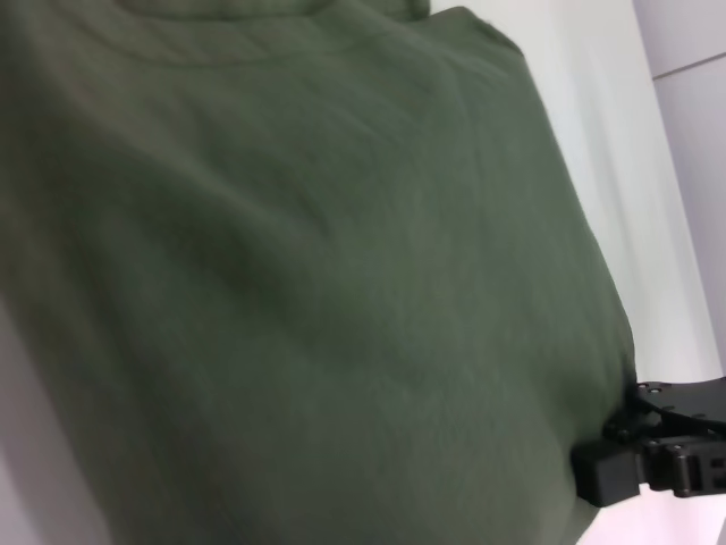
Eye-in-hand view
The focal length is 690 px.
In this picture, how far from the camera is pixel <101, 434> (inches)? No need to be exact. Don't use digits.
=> six inches
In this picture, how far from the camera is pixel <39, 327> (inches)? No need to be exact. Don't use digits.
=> five inches
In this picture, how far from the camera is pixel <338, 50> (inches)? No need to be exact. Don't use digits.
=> nine inches
